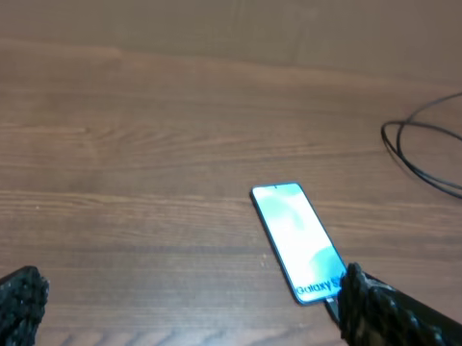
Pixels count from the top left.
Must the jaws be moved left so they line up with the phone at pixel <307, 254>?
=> no
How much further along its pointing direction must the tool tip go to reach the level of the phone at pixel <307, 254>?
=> around 8.7 inches
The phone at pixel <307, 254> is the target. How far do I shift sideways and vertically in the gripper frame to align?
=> 5.3 inches to the right and 7.0 inches down
